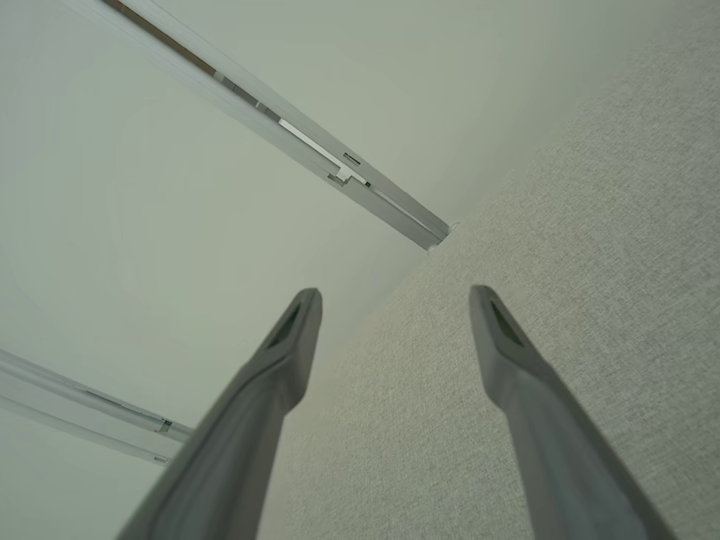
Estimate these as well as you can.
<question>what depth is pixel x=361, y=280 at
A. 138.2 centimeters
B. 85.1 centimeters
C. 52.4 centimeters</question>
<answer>B. 85.1 centimeters</answer>
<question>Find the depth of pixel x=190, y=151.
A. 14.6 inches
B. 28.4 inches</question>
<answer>B. 28.4 inches</answer>
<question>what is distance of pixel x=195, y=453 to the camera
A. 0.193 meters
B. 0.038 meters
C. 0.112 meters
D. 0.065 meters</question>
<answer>D. 0.065 meters</answer>
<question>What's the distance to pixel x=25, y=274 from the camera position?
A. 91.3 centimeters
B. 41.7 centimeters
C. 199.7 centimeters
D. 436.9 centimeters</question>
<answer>A. 91.3 centimeters</answer>
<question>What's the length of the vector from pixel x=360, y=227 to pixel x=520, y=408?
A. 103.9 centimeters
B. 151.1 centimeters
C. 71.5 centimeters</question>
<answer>C. 71.5 centimeters</answer>
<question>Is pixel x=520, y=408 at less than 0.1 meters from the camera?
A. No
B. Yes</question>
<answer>B. Yes</answer>
